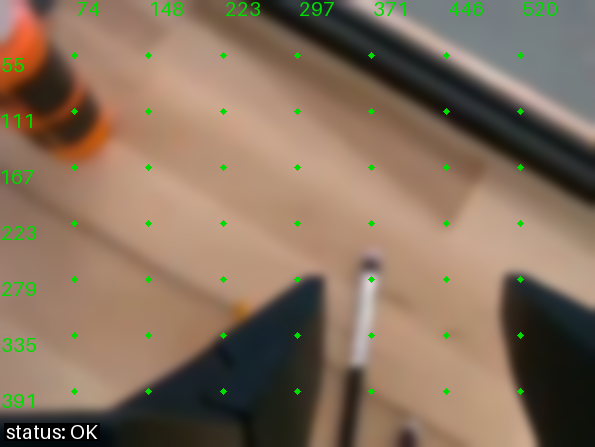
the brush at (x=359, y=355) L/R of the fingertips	Left.
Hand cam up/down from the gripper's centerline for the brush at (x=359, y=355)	Down.
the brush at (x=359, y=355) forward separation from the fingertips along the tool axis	10 cm.
